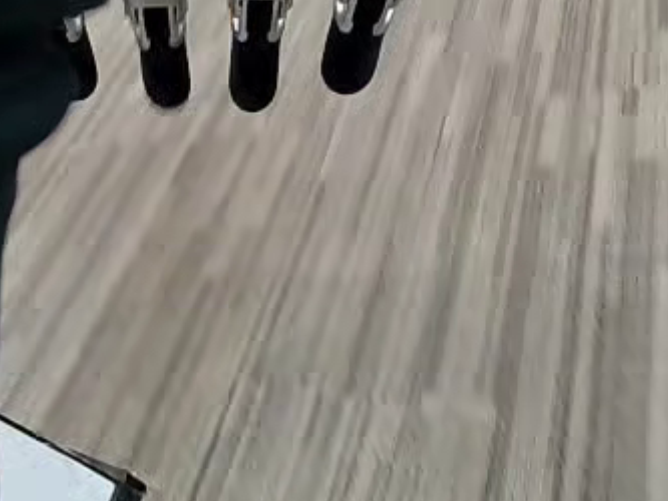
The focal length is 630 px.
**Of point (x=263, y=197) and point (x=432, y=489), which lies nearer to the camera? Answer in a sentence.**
I'd say point (x=432, y=489).

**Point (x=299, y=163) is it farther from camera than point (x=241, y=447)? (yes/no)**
Yes.

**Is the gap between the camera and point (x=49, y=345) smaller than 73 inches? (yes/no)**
Yes.

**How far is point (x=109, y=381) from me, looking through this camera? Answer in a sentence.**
The depth is 30.1 inches.

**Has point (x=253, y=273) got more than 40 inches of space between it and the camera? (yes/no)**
No.

